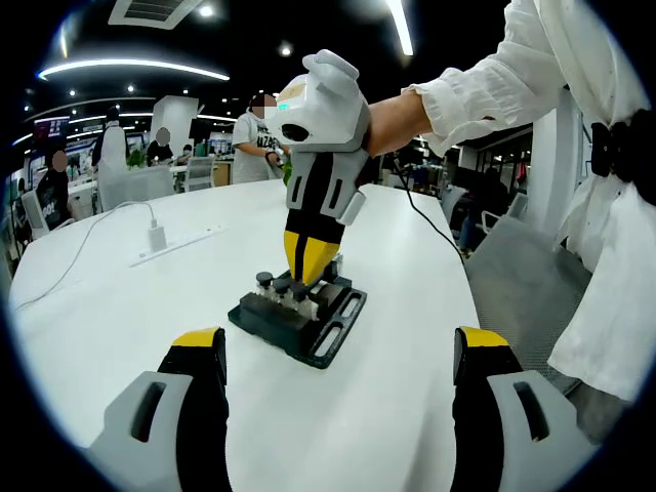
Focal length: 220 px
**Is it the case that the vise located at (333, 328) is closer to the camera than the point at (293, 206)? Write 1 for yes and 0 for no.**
0

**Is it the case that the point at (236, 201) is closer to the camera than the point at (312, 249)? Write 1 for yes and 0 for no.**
0

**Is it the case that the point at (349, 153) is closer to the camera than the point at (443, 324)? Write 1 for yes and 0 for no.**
1

